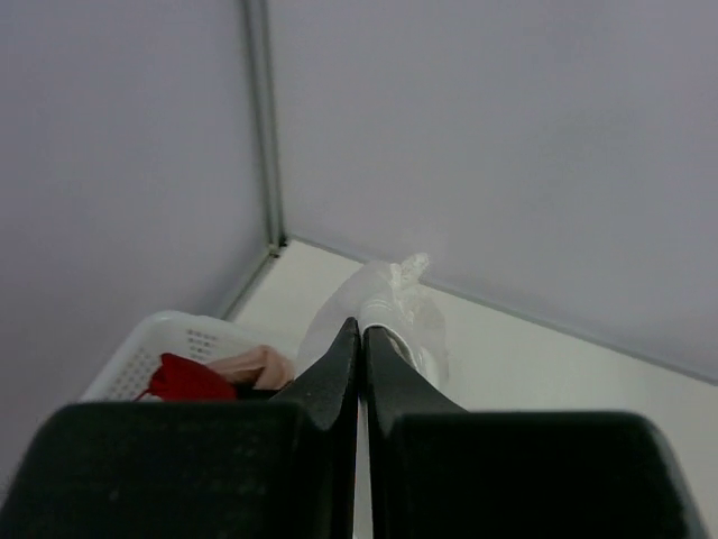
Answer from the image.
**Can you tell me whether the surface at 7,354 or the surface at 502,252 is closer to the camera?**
That would be the surface at 7,354.

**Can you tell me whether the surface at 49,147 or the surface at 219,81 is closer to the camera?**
That would be the surface at 49,147.

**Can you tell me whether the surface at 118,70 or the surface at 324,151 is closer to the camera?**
That would be the surface at 118,70.

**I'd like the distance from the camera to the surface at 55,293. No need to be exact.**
About 16 inches from the camera.

